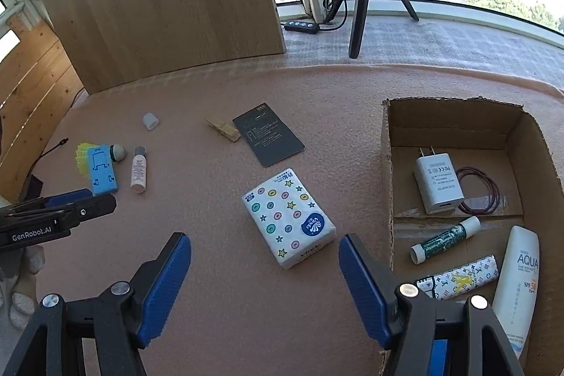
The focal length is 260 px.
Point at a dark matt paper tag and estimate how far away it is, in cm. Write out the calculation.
Pixel: (273, 141)
Edge pixels: (250, 147), (284, 123)
Span in pixels = sqrt((284 - 250)**2 + (147 - 123)**2) = 42 px
Real span ~ 4.9 cm
Depth = focal length * real span / span in pixels = 260 * 4.9 / 42 = 30.3 cm
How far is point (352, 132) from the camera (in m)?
0.275
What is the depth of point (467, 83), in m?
0.263
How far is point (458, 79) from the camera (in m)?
0.270
